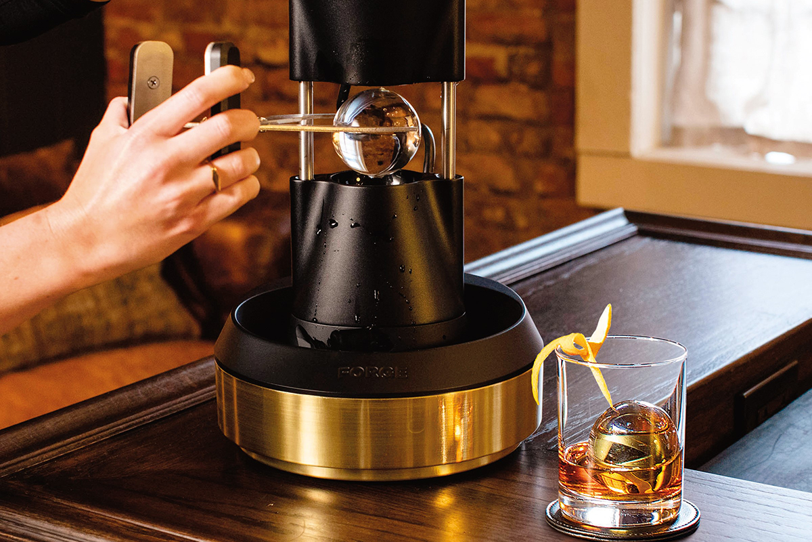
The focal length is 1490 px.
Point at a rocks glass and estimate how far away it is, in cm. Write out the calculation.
Position in the image: (622, 433)
Edge pixels: (614, 528), (632, 335)
Size in pixels = sqrt((632 - 614)^2 + (528 - 335)^2) = 194 px
Actual size: about 10.9 cm
Depth = focal length * actual size / size in pixels = 1490 * 10.9 / 194 = 83.7 cm
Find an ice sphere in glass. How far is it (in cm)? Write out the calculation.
Position in the image: (634, 448)
Edge pixels: (610, 408), (658, 488)
Size in pixels = sqrt((658 - 610)^2 + (488 - 408)^2) = 93 px
Actual size: about 5.2 cm
Depth = focal length * actual size / size in pixels = 1490 * 5.2 / 93 = 83.3 cm
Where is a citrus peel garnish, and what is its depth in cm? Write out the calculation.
Position in the image: (578, 350)
Edge pixels: (531, 383), (610, 325)
Size in pixels = sqrt((610 - 531)^2 + (383 - 325)^2) = 98 px
Actual size: about 5.8 cm
Depth = focal length * actual size / size in pixels = 1490 * 5.8 / 98 = 88.2 cm
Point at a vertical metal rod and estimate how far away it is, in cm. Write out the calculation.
Position in the image: (305, 135)
Edge pixels: (305, 81), (305, 179)
Size in pixels = 179 - 81 = 98 px
Actual size: about 6.1 cm
Depth = focal length * actual size / size in pixels = 1490 * 6.1 / 98 = 92.7 cm
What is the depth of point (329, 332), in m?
0.916
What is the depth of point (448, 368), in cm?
88.4
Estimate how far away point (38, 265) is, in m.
0.873
